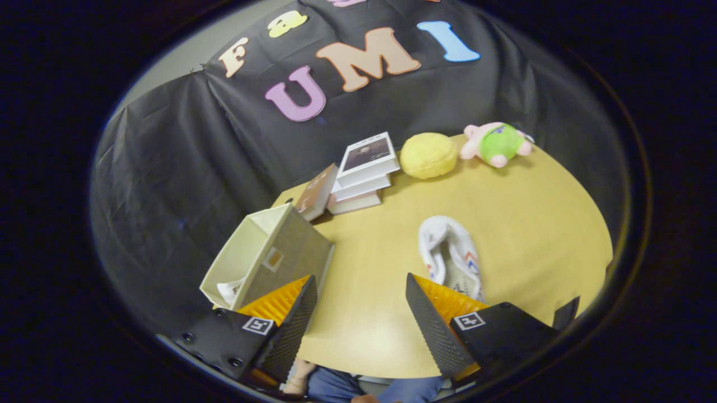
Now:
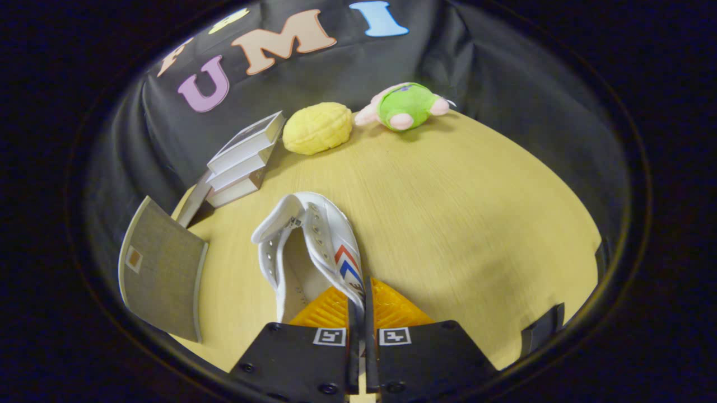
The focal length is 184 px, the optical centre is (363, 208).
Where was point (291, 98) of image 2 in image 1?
[385, 116]
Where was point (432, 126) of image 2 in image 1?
[517, 161]
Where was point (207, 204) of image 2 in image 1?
[327, 210]
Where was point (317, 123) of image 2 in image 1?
[436, 156]
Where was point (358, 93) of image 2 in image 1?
[447, 117]
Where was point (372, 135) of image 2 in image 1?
[471, 166]
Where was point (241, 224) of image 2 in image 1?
[371, 232]
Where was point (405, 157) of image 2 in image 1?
[501, 190]
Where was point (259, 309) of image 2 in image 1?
[395, 296]
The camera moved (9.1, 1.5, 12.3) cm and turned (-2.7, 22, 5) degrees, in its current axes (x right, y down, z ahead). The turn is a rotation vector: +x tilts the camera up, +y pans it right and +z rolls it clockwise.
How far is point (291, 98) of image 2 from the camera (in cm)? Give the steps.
Match in image 1: (385, 116)
Lens distortion: too large to triangulate
Estimated depth: about 61.1 cm
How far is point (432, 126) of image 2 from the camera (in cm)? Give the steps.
Match in image 1: (517, 161)
Lens distortion: too large to triangulate
Estimated depth: about 36.9 cm
